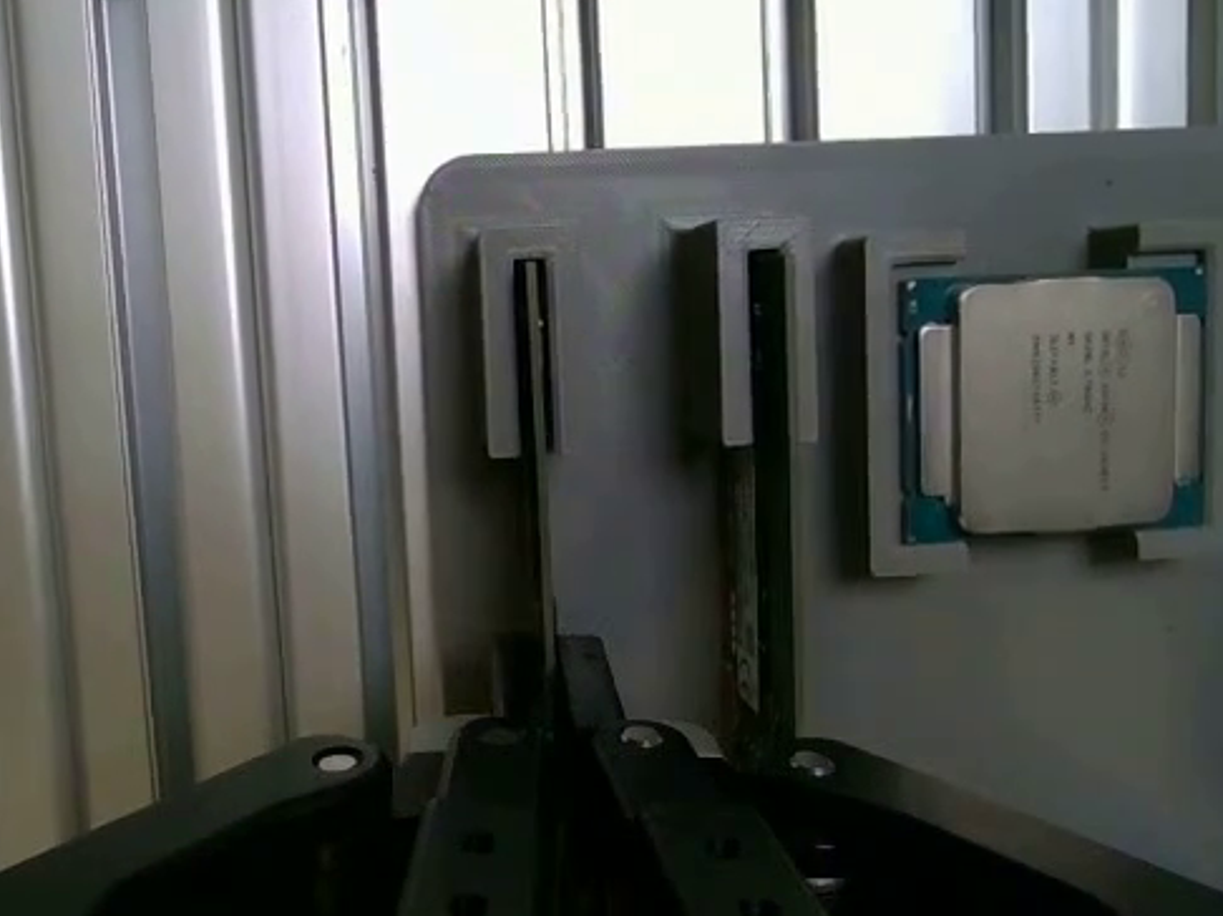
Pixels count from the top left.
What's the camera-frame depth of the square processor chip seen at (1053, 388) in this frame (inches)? 6.4 in
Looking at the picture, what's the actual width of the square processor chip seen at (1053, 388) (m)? 0.051 m
